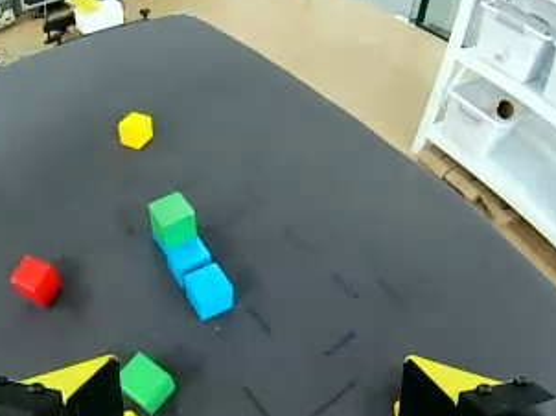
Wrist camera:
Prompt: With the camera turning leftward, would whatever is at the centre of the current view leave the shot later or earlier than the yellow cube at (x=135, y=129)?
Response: Earlier

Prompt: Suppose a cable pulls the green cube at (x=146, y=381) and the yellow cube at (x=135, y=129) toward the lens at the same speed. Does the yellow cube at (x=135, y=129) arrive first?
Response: No

